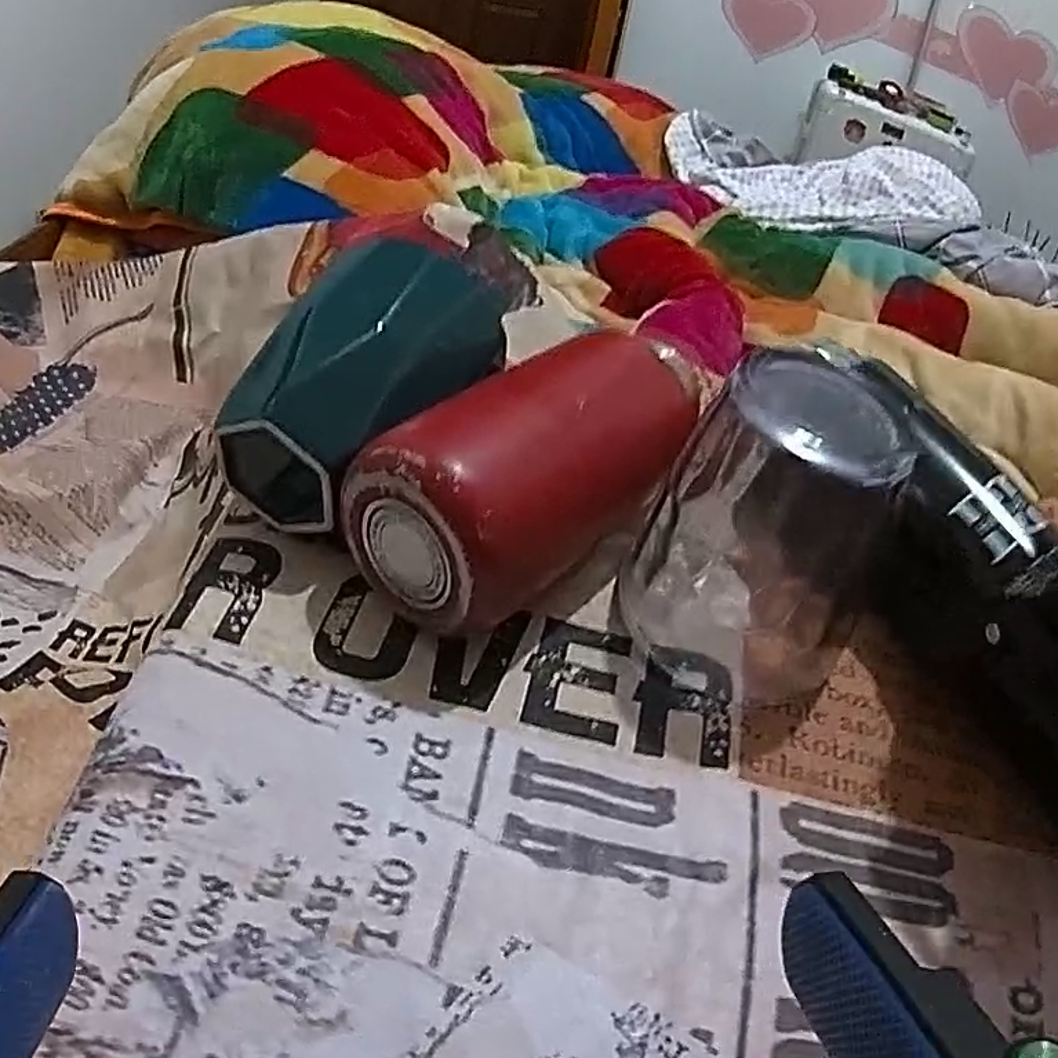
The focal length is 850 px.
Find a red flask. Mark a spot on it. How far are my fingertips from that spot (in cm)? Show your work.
Where the fingertips would meet: at (428, 863), depth ≈ 13.1 cm
Red flask: at (512, 498), depth ≈ 21.4 cm
Forward = object depth - fingertip depth = 21.4 - 13.1 = 8.3 cm
Right of the fingertips ≈ 2.1 cm
Down from the fingertips ≈ -7.1 cm
Straight-line distance = sqrt(forward^2 + right^2 + down^2) = sqrt(8.3^2 + 2.1^2 + (-7.1)^2) = 11.1 cm
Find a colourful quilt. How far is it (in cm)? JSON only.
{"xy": [429, 126], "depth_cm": 64.5}
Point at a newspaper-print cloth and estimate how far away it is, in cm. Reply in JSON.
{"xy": [360, 926], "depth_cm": 18.9}
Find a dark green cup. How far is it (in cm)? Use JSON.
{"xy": [360, 388], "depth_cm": 23.6}
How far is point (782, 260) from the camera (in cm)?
67.6
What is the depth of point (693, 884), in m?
0.201
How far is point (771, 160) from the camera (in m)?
0.870
